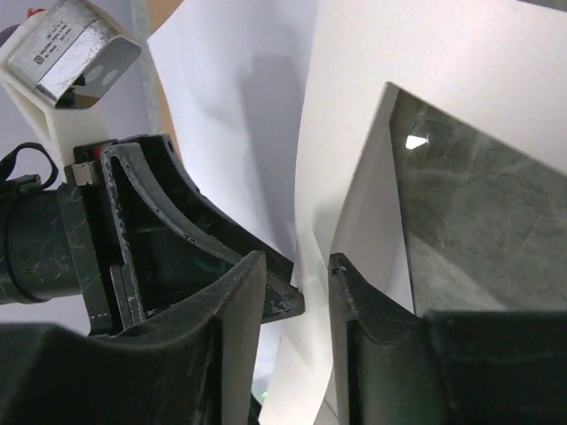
Q: When you look at this photo, can you tell me which of the two, the spot at 549,62 or the spot at 96,327, is positioned farther away from the camera that took it?
A: the spot at 96,327
B: the spot at 549,62
A: A
Q: Depth of the spot at 233,213 from the viewer?
A: 7 in
B: 12 in
A: B
Q: Would the spot at 402,104 be more than 3 in from the camera in this shot?
A: No
B: Yes
A: B
Q: How far back from the lens is the spot at 80,233?
A: 11 in
B: 19 in
C: 7 in
D: 31 in
A: C
Q: Say whether the spot at 193,207 is located less than 4 in from the camera that shot this.
A: Yes
B: No
A: B
Q: Depth of the spot at 328,211 from the viewer?
A: 5 in
B: 7 in
A: B
Q: Q: distance between the spot at 96,327 and the spot at 402,104?
A: 4 in
B: 7 in
A: B
